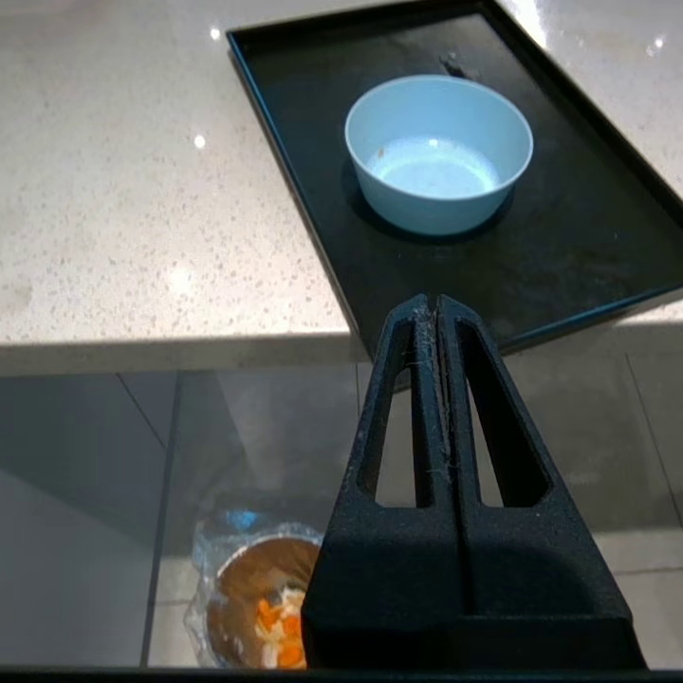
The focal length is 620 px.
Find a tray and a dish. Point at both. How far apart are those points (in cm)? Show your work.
Tray: pixel (595, 245), depth ≈ 42.0 cm
Dish: pixel (439, 138), depth ≈ 45.0 cm
Offset in the image plane ≈ 13.3 cm
Depth offset = 45.0 - 42.0 = 3.0 cm
Straight-line distance = sqrt(offset in the image plane^2 + depth offset^2) = sqrt(13.3^2 + 3.0^2) = 13.6 cm
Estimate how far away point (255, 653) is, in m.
0.840
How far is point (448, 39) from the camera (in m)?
0.541
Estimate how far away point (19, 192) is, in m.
0.432
